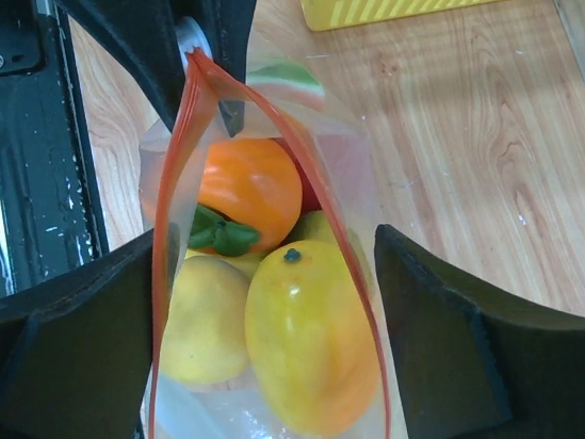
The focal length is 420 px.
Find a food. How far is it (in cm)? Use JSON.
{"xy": [205, 343], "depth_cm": 18.7}
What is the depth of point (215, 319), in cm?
18.8
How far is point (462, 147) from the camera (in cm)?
37.7
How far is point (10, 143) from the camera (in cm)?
33.8
